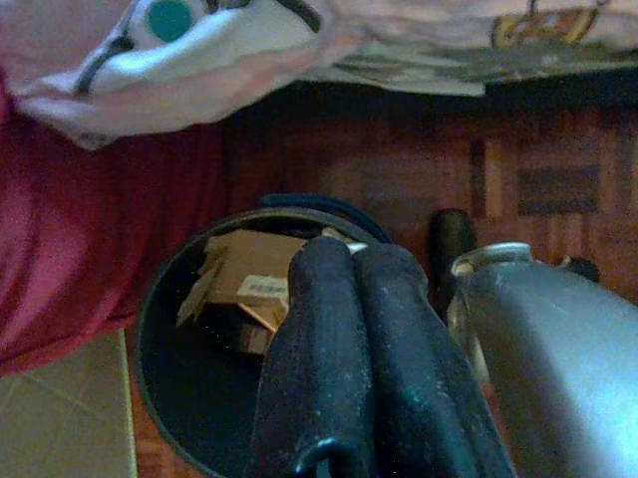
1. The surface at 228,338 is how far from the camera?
It's roughly 525 millimeters from the lens.
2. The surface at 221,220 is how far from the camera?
It's roughly 389 millimeters from the lens.
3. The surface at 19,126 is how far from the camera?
It's roughly 286 millimeters from the lens.
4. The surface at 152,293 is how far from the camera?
It's roughly 396 millimeters from the lens.
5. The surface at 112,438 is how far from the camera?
It's roughly 688 millimeters from the lens.
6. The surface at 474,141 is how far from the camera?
It's roughly 645 millimeters from the lens.
